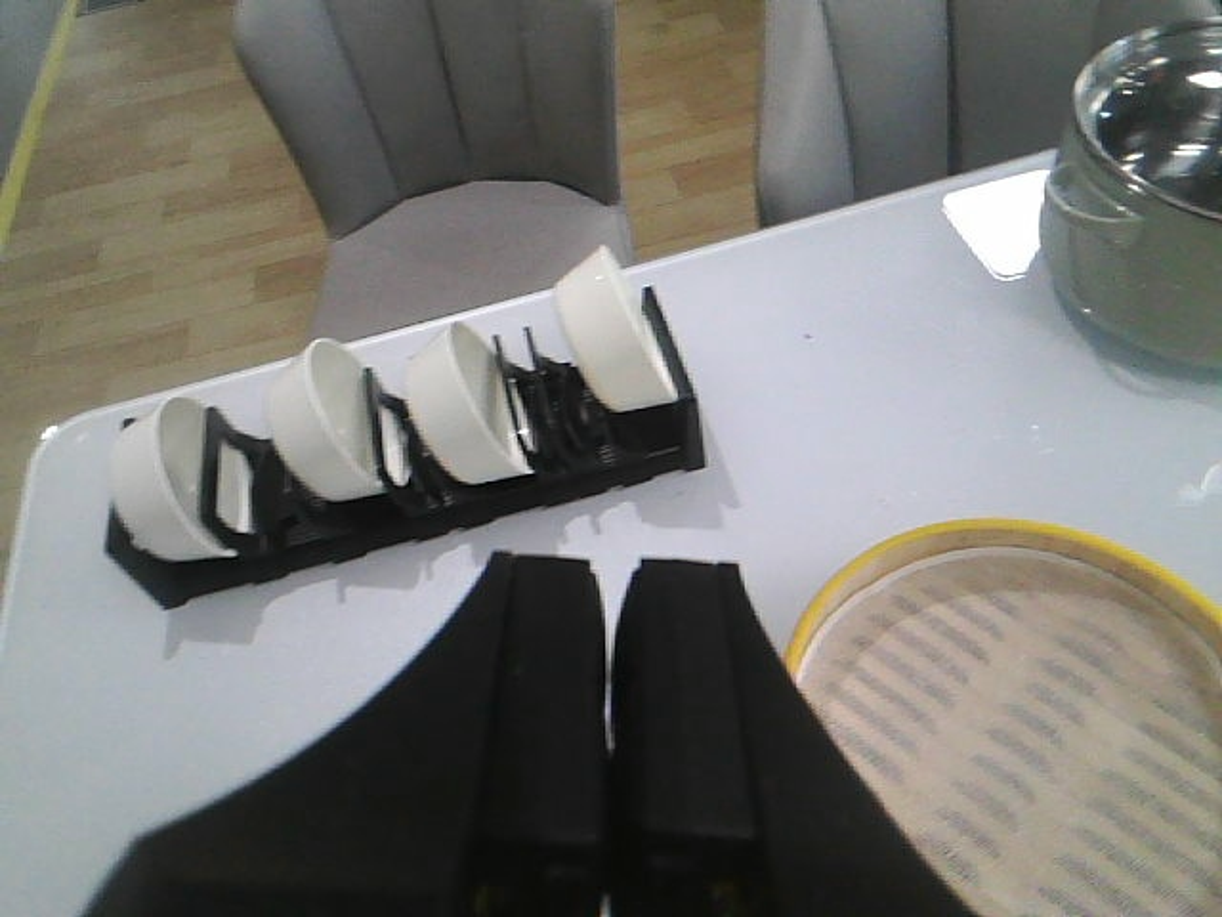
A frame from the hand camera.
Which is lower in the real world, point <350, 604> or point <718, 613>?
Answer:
point <350, 604>
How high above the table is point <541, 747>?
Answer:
roughly 0.476 metres
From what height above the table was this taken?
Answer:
roughly 0.554 metres
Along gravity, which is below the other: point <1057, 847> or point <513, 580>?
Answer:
point <1057, 847>
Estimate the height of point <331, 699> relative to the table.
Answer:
roughly 0.000 metres
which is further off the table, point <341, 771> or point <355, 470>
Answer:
point <341, 771>
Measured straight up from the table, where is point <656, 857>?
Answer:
roughly 0.477 metres
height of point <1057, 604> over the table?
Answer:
roughly 0.096 metres
